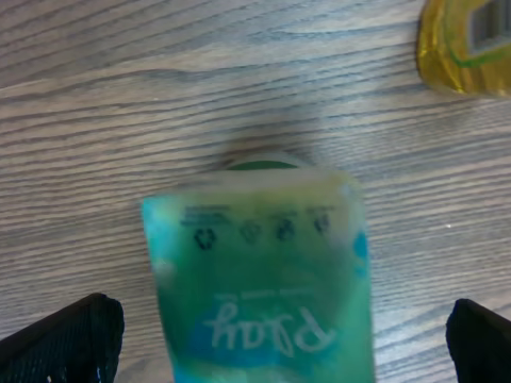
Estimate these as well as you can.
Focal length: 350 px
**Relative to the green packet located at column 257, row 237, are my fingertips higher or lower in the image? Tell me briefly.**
In the image, the fingertips appear lower than the green packet located at column 257, row 237.

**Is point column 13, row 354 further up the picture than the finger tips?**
No.

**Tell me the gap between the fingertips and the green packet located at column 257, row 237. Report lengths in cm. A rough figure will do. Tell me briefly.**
The green packet located at column 257, row 237 lies roughly 2 cm from the fingertips.

